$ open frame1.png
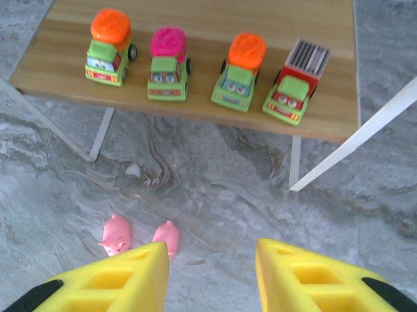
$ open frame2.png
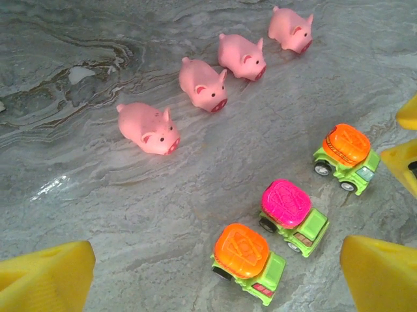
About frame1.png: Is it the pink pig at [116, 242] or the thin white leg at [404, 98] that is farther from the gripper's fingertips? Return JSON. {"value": "pink pig"}
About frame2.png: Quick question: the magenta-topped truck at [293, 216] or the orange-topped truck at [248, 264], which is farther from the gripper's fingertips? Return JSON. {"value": "magenta-topped truck"}
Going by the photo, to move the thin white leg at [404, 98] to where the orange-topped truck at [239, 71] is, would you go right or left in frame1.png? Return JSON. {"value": "left"}
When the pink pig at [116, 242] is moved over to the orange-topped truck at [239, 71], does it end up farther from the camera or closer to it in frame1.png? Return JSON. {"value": "closer"}
